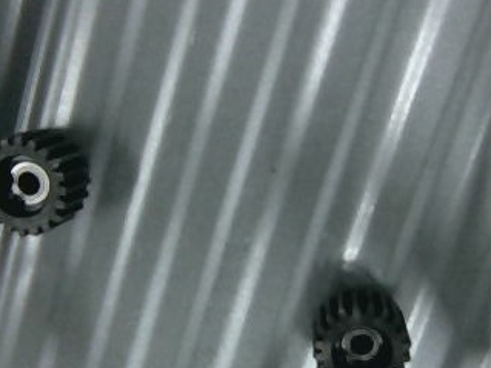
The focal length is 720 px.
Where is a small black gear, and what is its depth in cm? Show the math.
Pixel: (33, 176)
Opposite edges: (26, 133), (39, 232)
Apparent span = sqrt((39 - 26)^2 + (232 - 133)^2) = 100 px
Physical span: about 2.1 cm
Depth = focal length * physical span / apparent span = 720 * 2.1 / 100 = 15.1 cm
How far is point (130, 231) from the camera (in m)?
0.163
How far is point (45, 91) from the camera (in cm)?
15.7
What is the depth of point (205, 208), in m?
0.162
